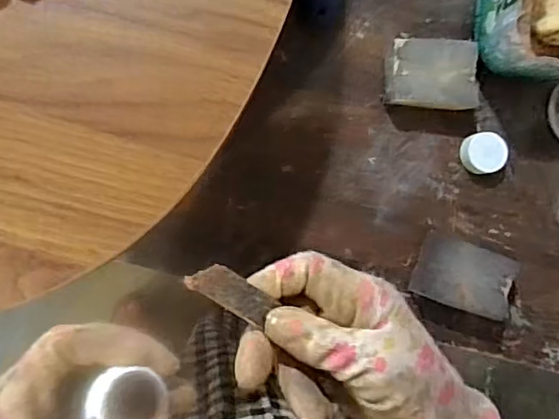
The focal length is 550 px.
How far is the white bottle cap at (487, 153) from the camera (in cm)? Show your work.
Endpoints: (458, 153), (509, 153)
Real span ~ 4.1 cm
Apparent span = 509 - 458 = 51 px
Distance from the camera = focal length * real span / apparent span = 550 * 4.1 / 51 = 44.2 cm
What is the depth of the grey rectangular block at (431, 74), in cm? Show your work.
Endpoints: (384, 72), (477, 72)
Real span ~ 7.5 cm
Apparent span = 477 - 384 = 93 px
Distance from the camera = focal length * real span / apparent span = 550 * 7.5 / 93 = 44.4 cm
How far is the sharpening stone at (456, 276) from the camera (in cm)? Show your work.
Endpoints: (417, 260), (511, 291)
Real span ~ 7.9 cm
Apparent span = sqrt((511 - 417)**2 + (291 - 260)**2) = 99 px
Distance from the camera = focal length * real span / apparent span = 550 * 7.9 / 99 = 43.9 cm
